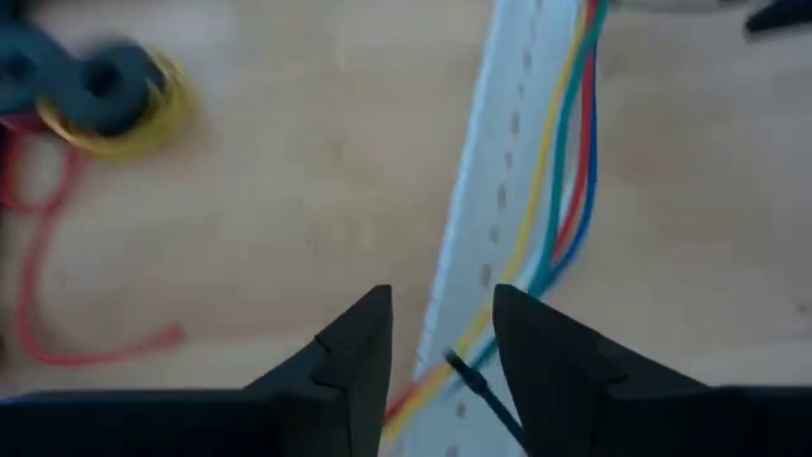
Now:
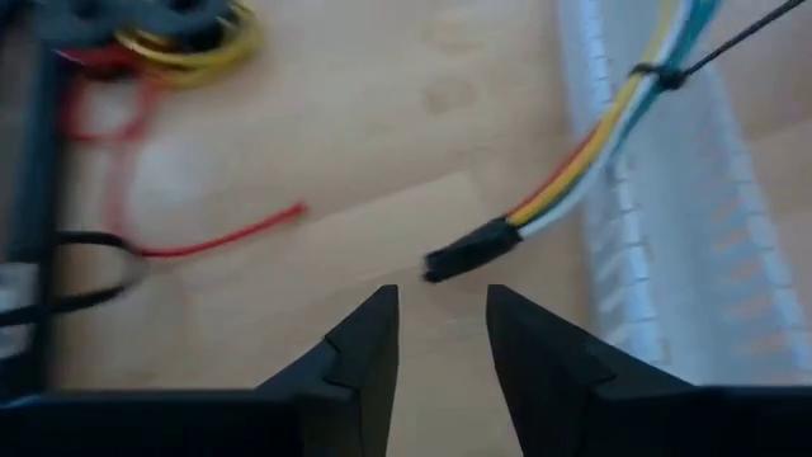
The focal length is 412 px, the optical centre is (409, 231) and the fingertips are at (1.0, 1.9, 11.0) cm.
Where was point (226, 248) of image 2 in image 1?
[105, 364]
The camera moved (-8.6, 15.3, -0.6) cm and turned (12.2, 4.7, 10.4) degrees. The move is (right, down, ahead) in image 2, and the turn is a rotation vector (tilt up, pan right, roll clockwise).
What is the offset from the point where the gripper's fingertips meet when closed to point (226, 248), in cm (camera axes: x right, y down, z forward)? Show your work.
In image 1: (105, 364)
Lens distortion: small
With the camera's turn undone = (105, 364) rotated by (-12.2, -4.7, -10.4) degrees = (52, 553)
Disparity in y = 553 - 248 = 305 px
Pixels from centre = 553 - 231 = 322 px
Depth = (focal length * move down - pixels from centre * move ahead) / disparity = (412 * 15.3 - 322 * (-0.6)) / 305 = (6303.6 - (-193.2)) / 305 = 6496.8 / 305 = 21.3 cm
Right of the camera = (x - centre x) * depth / focal length = (226 - 409) * 21.3 / 412 = -9.5 cm
Down from the camera = (y - centre y) * depth / focal length = (248 - 231) * 21.3 / 412 = 0.9 cm
From the fingertips = (right, down, depth) - fingertips = (-9.5, 0.9, 21.3) - (1.0, 1.9, 11.0) = (-10.5, -1.0, 10.3) cm
Between the fingers? no
